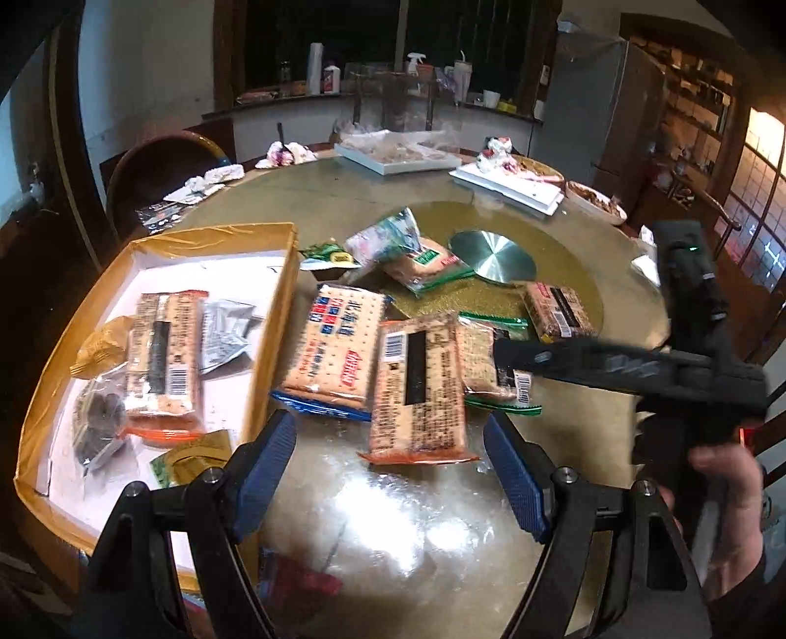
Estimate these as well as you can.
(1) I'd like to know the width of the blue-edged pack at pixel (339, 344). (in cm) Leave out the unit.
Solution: 6
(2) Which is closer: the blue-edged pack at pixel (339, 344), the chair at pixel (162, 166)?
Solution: blue-edged pack
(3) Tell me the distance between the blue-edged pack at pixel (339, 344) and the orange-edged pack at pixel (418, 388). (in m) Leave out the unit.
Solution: 0.07
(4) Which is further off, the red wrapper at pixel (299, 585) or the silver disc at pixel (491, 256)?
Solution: silver disc
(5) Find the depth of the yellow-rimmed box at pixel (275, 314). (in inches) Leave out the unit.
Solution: 8
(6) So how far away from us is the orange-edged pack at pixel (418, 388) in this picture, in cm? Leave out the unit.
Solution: 18
